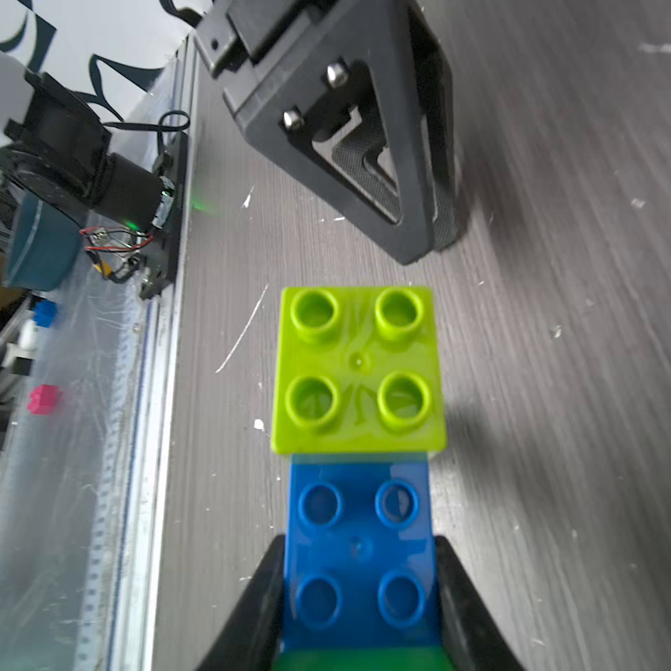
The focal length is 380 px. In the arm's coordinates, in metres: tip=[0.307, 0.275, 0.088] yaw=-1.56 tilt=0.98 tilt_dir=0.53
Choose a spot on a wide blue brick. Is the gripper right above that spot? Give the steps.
Wide blue brick: at (361, 581)
Where the gripper would land: (481, 528)
Error right in the picture ≈ 0.012 m (as if seen from straight overhead; perspective puts the point's pixel left of the landing spot)
Error up in the picture ≈ -0.002 m
Picture right, in the arm's axes = (cos(yaw), sin(yaw)) = (cos(-1.56), sin(-1.56)) = (0.011, -1.000)
Picture up, in the arm's axes = (-sin(yaw), cos(yaw)) = (1.000, 0.011)
Move = error right × picture right + error up × picture up = 0.012 × (0.011, -1.000) + (-0.002) × (1.000, 0.011) = (-0.002, -0.012) m
Goal = tip + move = (0.307, 0.275) + (-0.002, -0.012) = (0.305, 0.263) m
Length of the move = √((-0.002)² + (-0.012)²) = 0.012 m
Lined up (within 0.02 m)? 0.012 < 0.02, so yes
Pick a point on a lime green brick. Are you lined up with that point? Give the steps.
Lime green brick: at (357, 392)
Where the gripper would land: (481, 528)
Error right in the picture ≈ 0.016 m (as if seen from straight overhead; perspective puts the point's pixel left of the landing spot)
Error up in the picture ≈ 0.031 m
Picture right, in the arm's axes = (cos(yaw), sin(yaw)) = (cos(-1.56), sin(-1.56)) = (0.011, -1.000)
Picture up, in the arm's axes = (-sin(yaw), cos(yaw)) = (1.000, 0.011)
Move = error right × picture right + error up × picture up = 0.016 × (0.011, -1.000) + 0.031 × (1.000, 0.011) = (0.031, -0.016) m
Goal = tip + move = (0.307, 0.275) + (0.031, -0.016) = (0.338, 0.259) m
Length of the move = √(0.031² + (-0.016)²) = 0.035 m
Lined up (within 0.02 m)? 0.035 ≥ 0.02, so no
